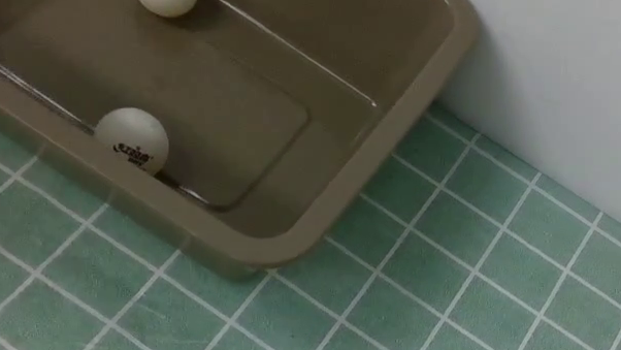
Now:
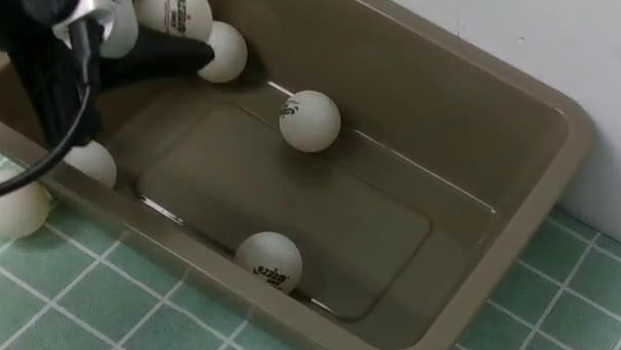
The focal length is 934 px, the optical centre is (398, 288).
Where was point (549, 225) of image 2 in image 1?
[426, 120]
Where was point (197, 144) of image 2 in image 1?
[58, 9]
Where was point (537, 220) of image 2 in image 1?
[415, 115]
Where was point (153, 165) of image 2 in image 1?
[6, 30]
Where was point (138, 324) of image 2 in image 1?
out of view
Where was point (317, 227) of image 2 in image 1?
[187, 109]
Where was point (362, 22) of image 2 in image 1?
out of view
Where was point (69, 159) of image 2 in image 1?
out of view
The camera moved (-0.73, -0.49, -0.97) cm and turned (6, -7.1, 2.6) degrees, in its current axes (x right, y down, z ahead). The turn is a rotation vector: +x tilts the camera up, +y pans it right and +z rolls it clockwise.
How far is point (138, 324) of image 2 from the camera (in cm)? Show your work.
Same point in image 1: out of view, so can't triangulate
Depth ≈ 54.2 cm
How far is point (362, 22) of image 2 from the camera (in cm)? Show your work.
Same point in image 1: out of view, so can't triangulate
Depth ≈ 58.8 cm
